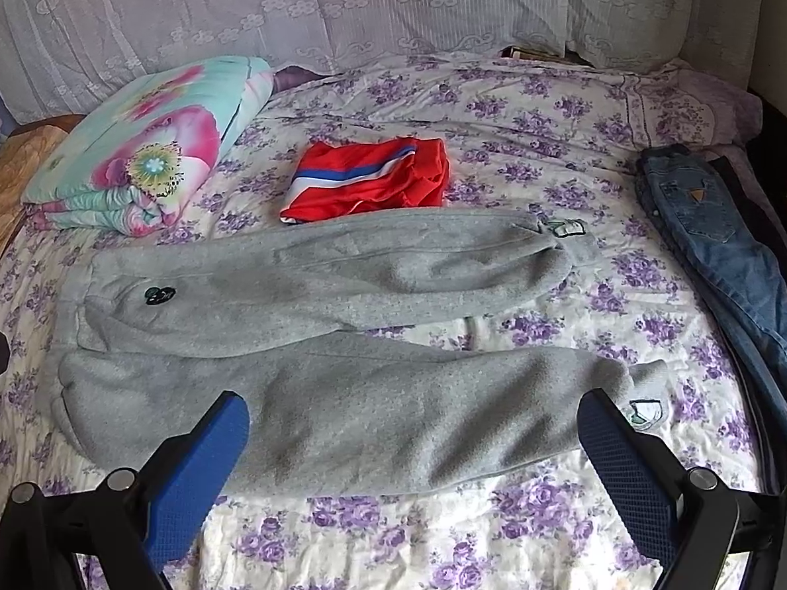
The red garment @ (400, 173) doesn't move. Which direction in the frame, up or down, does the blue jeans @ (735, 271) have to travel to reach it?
up
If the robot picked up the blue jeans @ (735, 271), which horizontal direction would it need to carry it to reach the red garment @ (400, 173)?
left
